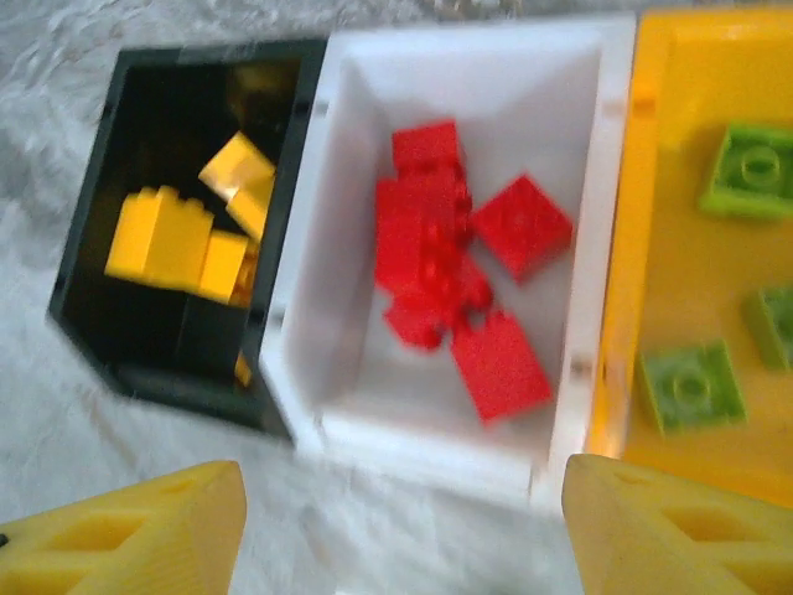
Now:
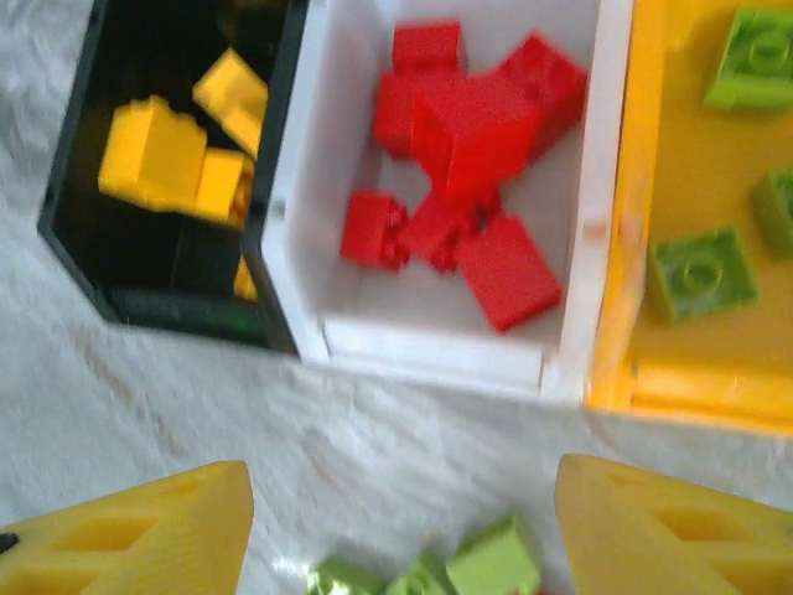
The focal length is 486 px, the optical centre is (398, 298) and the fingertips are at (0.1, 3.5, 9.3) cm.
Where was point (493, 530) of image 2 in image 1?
out of view
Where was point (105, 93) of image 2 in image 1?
[118, 171]
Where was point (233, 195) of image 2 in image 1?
[236, 278]
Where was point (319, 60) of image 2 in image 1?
[319, 171]
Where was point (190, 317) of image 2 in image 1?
[192, 399]
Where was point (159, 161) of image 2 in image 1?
[165, 248]
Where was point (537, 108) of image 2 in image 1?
[527, 249]
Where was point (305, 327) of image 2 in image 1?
[302, 423]
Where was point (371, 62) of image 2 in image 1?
[372, 158]
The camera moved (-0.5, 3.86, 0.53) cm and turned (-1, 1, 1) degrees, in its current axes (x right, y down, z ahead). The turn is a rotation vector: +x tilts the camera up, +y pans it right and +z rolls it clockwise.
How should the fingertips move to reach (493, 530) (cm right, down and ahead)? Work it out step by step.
Match in image 1: out of view, so can't triangulate
Depth ≈ 20.7 cm
Right of the camera = (x − centre x) × depth ÷ focal length = (493 − 398) × 20.7 ÷ 486 = 4.0 cm
Down from the camera = (y − centre y) × depth ÷ focal length = (530 − 298) × 20.7 ÷ 486 = 9.9 cm
Offset = (right, down, depth) − fingertips = (4.0, 9.9, 20.7) − (0.1, 3.5, 9.3) = (3.9, 6.4, 11.4) cm
Between the fingers? no
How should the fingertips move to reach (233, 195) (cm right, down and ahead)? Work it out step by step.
Match in image 1: (236, 278)
Lens distortion: small
Without the rotation = (236, 278) rotated by (1, -1, -1) degrees = (226, 272)
Shift in y = 272 − 195 = 77 px
Pixels from centre = 272 − 298 = -26 px
Depth = (focal length × move down − pixels from centre × move ahead) ÷ shift = (486 × 3.86 − (-26) × 0.53) ÷ 77 = (1875.96 − (-13.78)) ÷ 77 = 1889.74 ÷ 77 = 24.5 cm
Right of the camera = (x − centre x) × depth ÷ focal length = (233 − 398) × 24.5 ÷ 486 = -8.3 cm
Down from the camera = (y − centre y) × depth ÷ focal length = (195 − 298) × 24.5 ÷ 486 = -5.2 cm
Offset = (right, down, depth) − fingertips = (-8.3, -5.2, 24.5) − (0.1, 3.5, 9.3) = (-8.4, -8.7, 15.2) cm
Between the fingers? no
